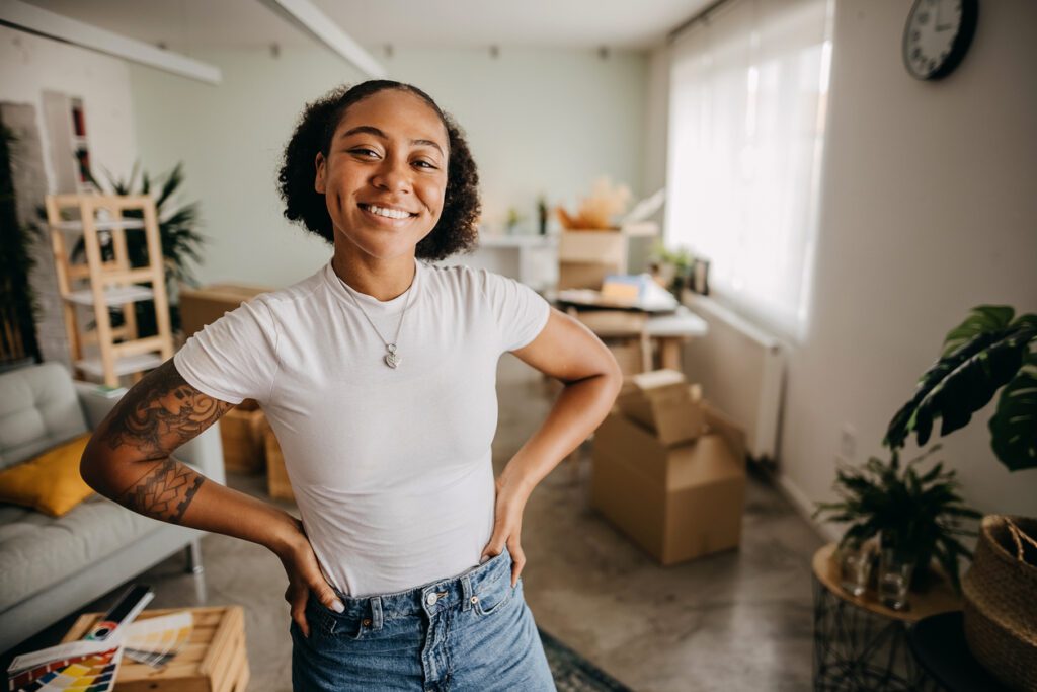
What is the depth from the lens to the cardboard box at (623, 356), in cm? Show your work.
Edge pixels: (601, 339), (641, 339)
Real size parallel to the image plane ≈ 22.6 cm
Apparent size = 641 - 601 = 40 px
Focal length ≈ 650 px
Distance = focal length × real size / apparent size = 650 × 22.6 / 40 = 367.3 cm
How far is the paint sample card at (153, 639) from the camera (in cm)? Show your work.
Edge pixels: (122, 639), (189, 639)
Real size parallel to the image plane ≈ 17.9 cm
Apparent size = 189 - 122 = 67 px
Distance = focal length × real size / apparent size = 650 × 17.9 / 67 = 173.7 cm
